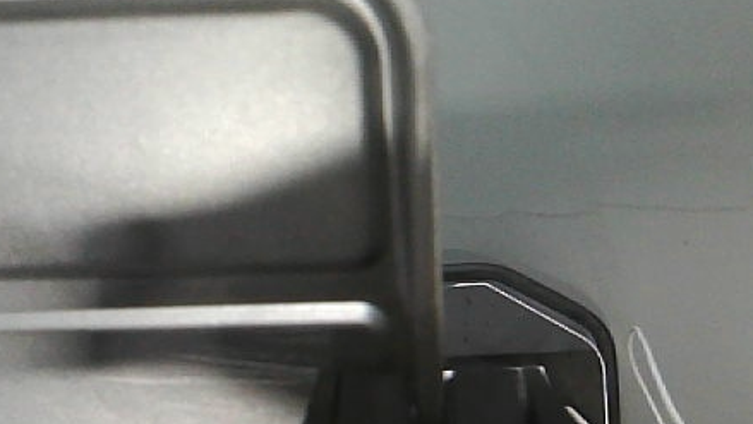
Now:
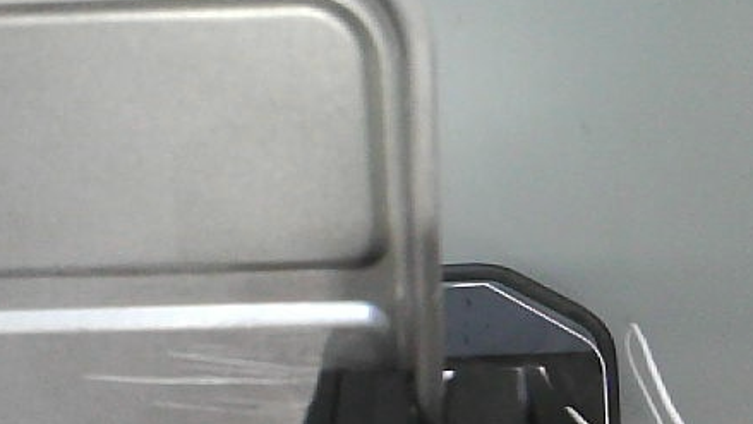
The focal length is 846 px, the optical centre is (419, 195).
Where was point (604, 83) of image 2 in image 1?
[603, 84]
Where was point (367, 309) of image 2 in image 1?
[366, 310]
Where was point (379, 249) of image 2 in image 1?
[378, 250]
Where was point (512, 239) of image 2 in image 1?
[511, 240]
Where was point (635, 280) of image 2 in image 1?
[635, 281]
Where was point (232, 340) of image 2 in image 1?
[226, 341]
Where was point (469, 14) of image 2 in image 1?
[468, 15]
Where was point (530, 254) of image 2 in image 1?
[530, 255]
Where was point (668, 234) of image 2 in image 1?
[667, 234]
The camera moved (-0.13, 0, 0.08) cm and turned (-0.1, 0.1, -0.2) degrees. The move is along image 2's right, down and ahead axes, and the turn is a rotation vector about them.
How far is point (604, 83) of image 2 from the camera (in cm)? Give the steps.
Match in image 1: (603, 84)
Lens distortion: small
Without the rotation = (603, 84) rotated by (0.1, -0.1, 0.2) degrees = (602, 83)
Shift in x = 602 − 604 = -2 px, too small to triangulate
Estimated depth ≈ 90.4 cm
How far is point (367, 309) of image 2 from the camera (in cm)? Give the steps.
Match in image 1: (366, 310)
Lens distortion: small
Without the rotation = (366, 310) rotated by (0.1, -0.1, 0.2) degrees = (364, 308)
Shift in x = 364 − 367 = -3 px, too small to triangulate
Estimated depth ≈ 13.6 cm
